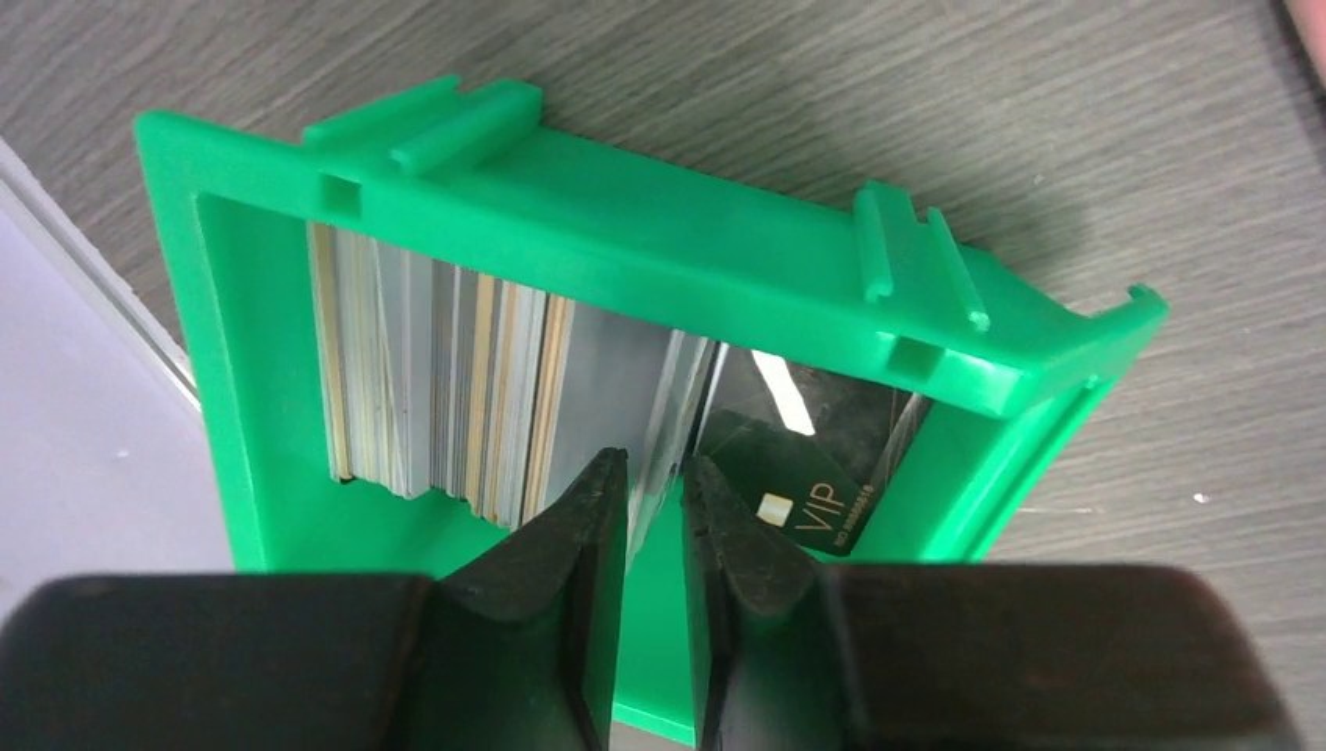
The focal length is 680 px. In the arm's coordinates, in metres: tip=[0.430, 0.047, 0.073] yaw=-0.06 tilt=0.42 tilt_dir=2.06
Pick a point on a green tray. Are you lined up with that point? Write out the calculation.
Green tray: at (849, 290)
Where the gripper would land: (664, 429)
Offset right in the picture ~ 0.035 m
Offset up in the picture ~ 0.051 m
Picture right, in the arm's axes = (cos(yaw), sin(yaw)) = (cos(-0.06), sin(-0.06)) = (0.998, -0.060)
Picture up, in the arm's axes = (-sin(yaw), cos(yaw)) = (0.060, 0.998)
Move = offset right * picture right + offset up * picture up = 0.035 * (0.998, -0.060) + 0.051 * (0.060, 0.998) = (0.038, 0.049) m
Target = tip + move = (0.430, 0.047) + (0.038, 0.049) = (0.468, 0.096) m
Length of the move = sqrt(0.038**2 + 0.049**2) = 0.062 m
Lined up (within 0.02 m)? 0.062 >= 0.02, so no
